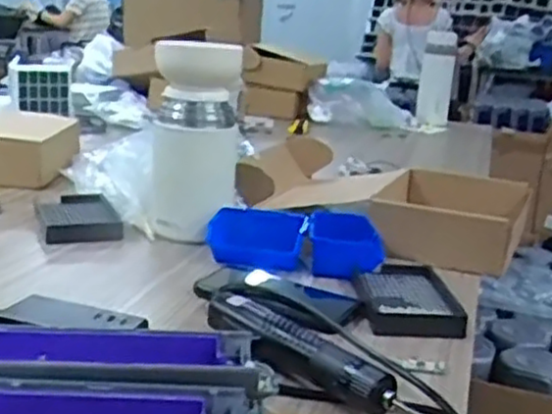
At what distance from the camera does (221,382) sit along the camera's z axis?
0.47 m

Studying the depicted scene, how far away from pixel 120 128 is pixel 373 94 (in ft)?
2.60

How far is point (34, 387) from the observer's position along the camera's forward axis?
0.45 metres

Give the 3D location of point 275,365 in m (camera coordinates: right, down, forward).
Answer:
(-0.001, 0.131, 0.618)

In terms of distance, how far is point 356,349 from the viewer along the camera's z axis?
0.65 meters

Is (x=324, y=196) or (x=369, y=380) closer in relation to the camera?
(x=369, y=380)

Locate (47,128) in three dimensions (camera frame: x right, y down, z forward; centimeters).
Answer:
(-45.7, -15.8, 150.1)

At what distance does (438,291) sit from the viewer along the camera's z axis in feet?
2.66

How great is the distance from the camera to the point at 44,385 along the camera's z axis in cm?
45.2

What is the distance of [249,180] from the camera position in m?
1.01

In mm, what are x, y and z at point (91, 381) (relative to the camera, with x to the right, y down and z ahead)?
(-113, 107, 462)

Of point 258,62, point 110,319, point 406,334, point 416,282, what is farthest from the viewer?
point 258,62

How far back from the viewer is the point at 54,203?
105.2cm

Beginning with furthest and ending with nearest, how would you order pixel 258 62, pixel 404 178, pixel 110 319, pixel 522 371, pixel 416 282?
pixel 258 62
pixel 404 178
pixel 522 371
pixel 416 282
pixel 110 319

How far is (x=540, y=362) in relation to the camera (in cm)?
94.4

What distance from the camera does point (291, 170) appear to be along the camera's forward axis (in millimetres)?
1243

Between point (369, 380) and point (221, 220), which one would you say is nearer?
point (369, 380)

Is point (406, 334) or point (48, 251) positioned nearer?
point (406, 334)

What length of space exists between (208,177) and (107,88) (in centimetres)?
119.6

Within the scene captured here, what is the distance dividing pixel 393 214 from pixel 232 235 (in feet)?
0.70

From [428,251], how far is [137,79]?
131.7 cm

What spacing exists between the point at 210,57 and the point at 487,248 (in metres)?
0.42

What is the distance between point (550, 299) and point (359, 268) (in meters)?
0.48
